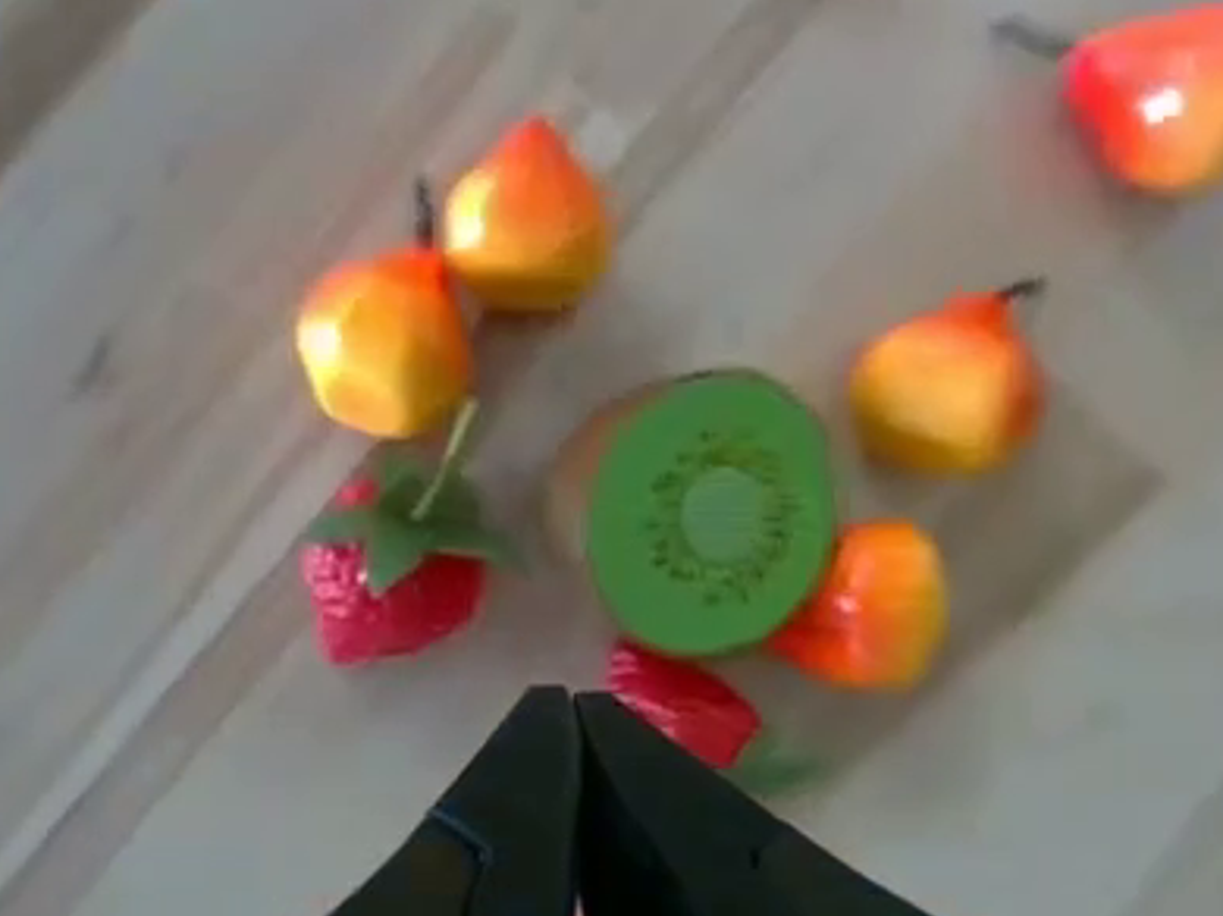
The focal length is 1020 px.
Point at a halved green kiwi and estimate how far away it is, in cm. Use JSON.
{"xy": [707, 497], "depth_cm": 16.7}
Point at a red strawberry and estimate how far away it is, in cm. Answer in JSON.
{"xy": [682, 697], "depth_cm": 17.7}
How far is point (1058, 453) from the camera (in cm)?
20.2
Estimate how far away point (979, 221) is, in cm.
20.0
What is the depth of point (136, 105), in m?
0.19
